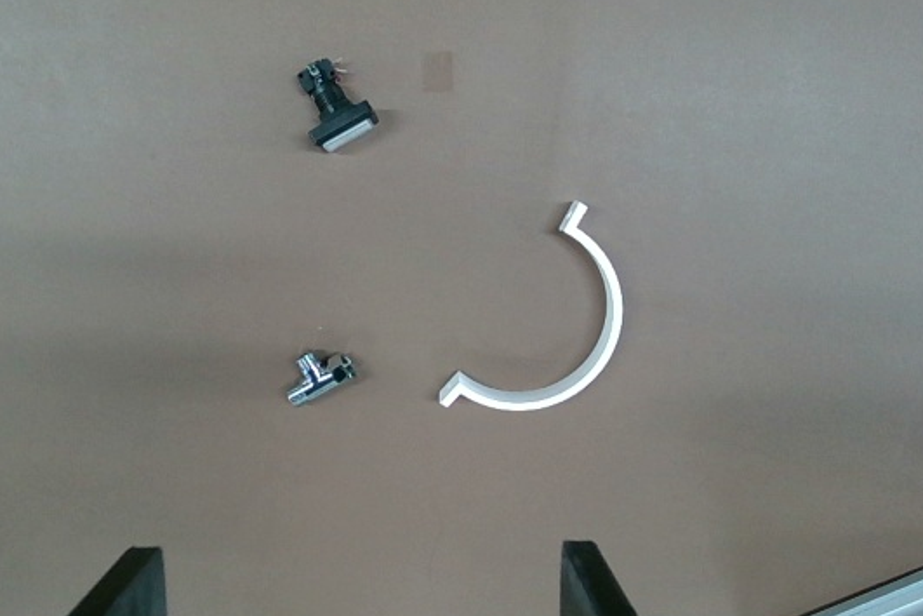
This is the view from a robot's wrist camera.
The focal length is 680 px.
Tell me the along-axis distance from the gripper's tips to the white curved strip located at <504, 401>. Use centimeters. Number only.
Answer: 39.1
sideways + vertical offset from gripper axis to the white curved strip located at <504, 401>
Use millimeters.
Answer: right by 89; down by 51
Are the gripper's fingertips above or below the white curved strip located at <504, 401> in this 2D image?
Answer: below
